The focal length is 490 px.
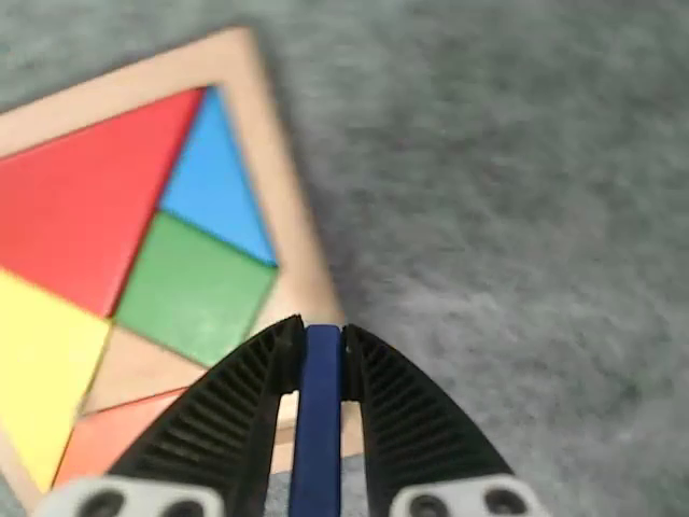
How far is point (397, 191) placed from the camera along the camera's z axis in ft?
0.440

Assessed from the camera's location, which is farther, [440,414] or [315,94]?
[315,94]

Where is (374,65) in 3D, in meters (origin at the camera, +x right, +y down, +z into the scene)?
(0.009, -0.048, 0.125)

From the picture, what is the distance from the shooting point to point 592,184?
12.8 centimetres

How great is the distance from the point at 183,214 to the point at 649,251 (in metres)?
0.130

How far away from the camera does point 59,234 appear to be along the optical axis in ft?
0.485

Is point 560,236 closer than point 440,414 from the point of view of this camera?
No

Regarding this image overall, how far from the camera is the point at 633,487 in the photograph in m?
0.156

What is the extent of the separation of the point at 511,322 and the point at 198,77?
11.0 centimetres

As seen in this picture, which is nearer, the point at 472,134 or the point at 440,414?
the point at 440,414

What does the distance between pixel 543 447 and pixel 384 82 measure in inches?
4.77

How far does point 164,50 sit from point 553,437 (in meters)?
0.160

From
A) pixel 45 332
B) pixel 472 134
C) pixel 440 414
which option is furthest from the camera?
pixel 45 332

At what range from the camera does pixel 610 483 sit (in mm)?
157

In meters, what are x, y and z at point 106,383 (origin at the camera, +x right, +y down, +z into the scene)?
(-0.077, 0.043, 0.163)

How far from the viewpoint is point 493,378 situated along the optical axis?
149mm

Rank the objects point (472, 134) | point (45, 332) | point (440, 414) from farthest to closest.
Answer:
point (45, 332) > point (472, 134) > point (440, 414)

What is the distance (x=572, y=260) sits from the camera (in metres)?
0.135

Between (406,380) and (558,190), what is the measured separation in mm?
67

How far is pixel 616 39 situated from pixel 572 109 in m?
0.018

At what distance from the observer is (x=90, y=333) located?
0.517ft

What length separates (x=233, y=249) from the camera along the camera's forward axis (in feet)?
0.475

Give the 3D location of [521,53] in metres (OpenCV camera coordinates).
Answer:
(0.045, -0.049, 0.120)
